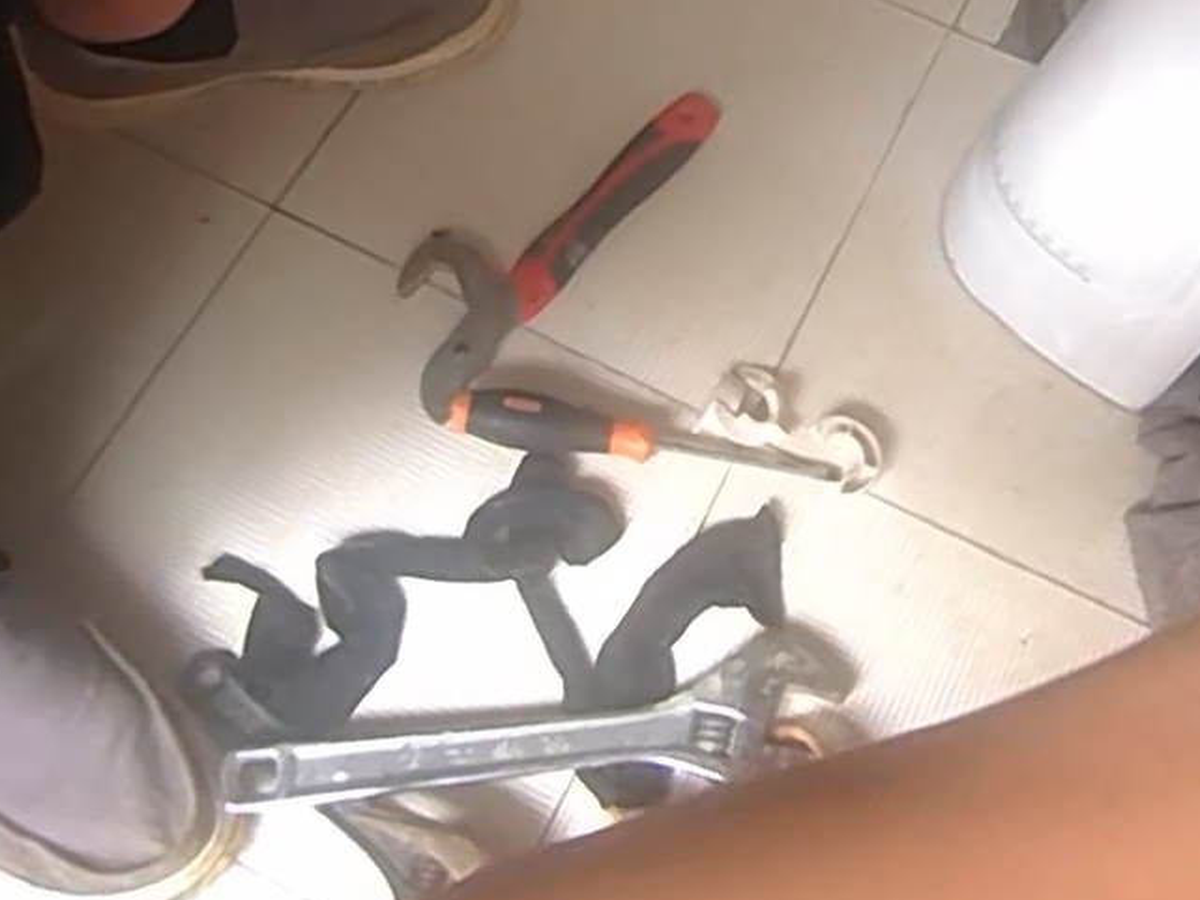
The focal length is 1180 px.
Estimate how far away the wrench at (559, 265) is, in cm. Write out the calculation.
Opposite edges: (707, 95), (420, 400)
Physical size parallel to the image plane ~ 23.8 cm
Size in pixels = sqrt((707 - 420)**2 + (400 - 95)**2) = 419 px
Depth = focal length * physical size / size in pixels = 1180 * 23.8 / 419 = 67.0 cm
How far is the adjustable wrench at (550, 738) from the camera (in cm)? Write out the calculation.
Opposite edges: (229, 808), (855, 671)
Physical size parallel to the image plane ~ 30.9 cm
Size in pixels = sqrt((855 - 229)**2 + (808 - 671)**2) = 641 px
Depth = focal length * physical size / size in pixels = 1180 * 30.9 / 641 = 56.9 cm
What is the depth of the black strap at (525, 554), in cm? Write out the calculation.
Opposite edges: (189, 688), (782, 522)
Physical size parallel to the image plane ~ 30.8 cm
Size in pixels = sqrt((782 - 189)**2 + (688 - 522)**2) = 616 px
Depth = focal length * physical size / size in pixels = 1180 * 30.8 / 616 = 59.0 cm
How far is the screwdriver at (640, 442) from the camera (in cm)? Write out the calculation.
Opposite edges: (447, 406), (842, 473)
Physical size parallel to the image plane ~ 21.0 cm
Size in pixels = sqrt((842 - 447)**2 + (473 - 406)**2) = 401 px
Depth = focal length * physical size / size in pixels = 1180 * 21.0 / 401 = 61.8 cm
